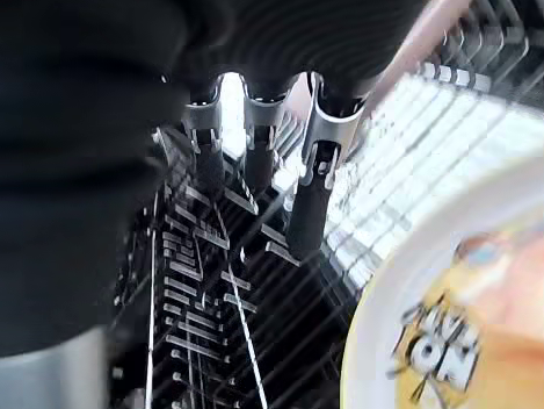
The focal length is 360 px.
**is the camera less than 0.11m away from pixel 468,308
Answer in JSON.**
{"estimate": false}

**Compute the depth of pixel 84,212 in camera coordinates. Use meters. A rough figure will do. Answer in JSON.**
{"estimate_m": 0.05}

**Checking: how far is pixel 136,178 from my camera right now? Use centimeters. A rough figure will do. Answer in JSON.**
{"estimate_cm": 6}

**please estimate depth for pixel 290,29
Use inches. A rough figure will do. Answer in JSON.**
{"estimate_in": 3}

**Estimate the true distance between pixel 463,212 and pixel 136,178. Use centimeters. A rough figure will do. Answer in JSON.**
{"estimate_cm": 15}

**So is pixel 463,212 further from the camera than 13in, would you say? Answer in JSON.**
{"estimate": false}

